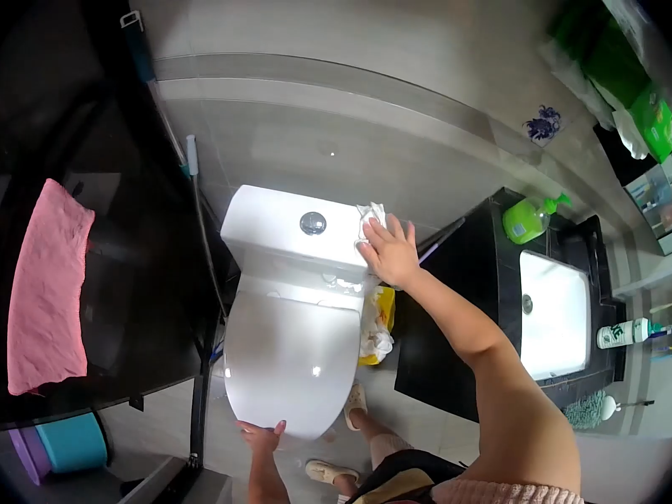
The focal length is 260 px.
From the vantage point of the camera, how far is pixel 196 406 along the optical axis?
906 millimetres

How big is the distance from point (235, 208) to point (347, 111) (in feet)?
1.045

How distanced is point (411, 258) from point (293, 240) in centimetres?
24.6

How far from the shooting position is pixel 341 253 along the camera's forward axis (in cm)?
55.5

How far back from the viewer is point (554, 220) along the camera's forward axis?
494 millimetres

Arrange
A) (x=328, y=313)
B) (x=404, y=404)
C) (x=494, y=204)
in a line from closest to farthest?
(x=494, y=204)
(x=328, y=313)
(x=404, y=404)

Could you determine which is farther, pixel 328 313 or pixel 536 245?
pixel 328 313

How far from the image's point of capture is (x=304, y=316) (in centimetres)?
73.0

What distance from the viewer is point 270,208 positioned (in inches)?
21.56

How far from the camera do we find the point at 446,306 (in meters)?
0.415

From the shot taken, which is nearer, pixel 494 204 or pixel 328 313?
pixel 494 204

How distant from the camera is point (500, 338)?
332mm

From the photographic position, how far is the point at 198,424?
2.904 ft

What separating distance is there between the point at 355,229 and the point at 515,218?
0.357 meters

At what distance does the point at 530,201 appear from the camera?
421 mm

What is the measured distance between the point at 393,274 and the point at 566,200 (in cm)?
39.8

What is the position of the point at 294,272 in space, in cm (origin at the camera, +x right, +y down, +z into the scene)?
(-12.7, 6.4, 79.4)

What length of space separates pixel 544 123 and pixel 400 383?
87.2 cm

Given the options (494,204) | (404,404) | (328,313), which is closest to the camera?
(494,204)

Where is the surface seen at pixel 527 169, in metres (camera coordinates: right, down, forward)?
(0.398, -0.176, 0.409)

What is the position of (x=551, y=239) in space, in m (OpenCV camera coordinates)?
(0.576, -0.038, 0.514)

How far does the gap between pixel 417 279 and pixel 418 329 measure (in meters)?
0.425
